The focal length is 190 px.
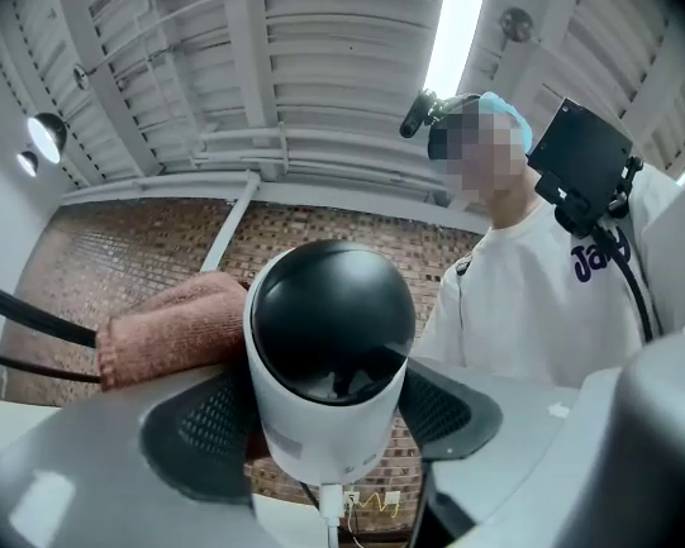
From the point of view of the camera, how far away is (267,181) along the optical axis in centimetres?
170.4

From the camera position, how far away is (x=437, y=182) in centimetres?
150.0

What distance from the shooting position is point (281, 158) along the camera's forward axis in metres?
1.370

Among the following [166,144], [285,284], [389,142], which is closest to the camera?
[285,284]

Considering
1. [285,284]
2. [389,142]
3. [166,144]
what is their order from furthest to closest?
1. [166,144]
2. [389,142]
3. [285,284]

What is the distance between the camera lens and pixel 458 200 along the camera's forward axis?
1630 mm

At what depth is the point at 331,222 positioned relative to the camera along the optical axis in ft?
4.973

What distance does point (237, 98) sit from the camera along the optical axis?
3.835 ft

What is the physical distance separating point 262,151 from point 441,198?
1.850 meters

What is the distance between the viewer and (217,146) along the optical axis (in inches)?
56.86

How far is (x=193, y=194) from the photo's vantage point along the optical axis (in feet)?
5.078

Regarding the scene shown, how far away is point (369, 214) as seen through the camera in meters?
1.588

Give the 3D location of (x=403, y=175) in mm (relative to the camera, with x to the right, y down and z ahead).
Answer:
(519, -824, 1466)

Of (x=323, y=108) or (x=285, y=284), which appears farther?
(x=323, y=108)

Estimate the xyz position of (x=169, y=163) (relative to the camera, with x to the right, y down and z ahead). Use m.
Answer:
(-2.305, -1.478, 1.749)

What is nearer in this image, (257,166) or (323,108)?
(323,108)

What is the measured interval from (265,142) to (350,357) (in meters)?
1.814

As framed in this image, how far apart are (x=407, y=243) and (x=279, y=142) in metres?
1.371

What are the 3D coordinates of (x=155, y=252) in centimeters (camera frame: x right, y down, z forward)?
(-164.4, -17.9, 124.0)

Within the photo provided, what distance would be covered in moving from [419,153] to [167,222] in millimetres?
2314

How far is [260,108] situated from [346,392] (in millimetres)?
1734

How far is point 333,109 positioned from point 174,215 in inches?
70.68

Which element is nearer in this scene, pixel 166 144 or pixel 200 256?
pixel 200 256
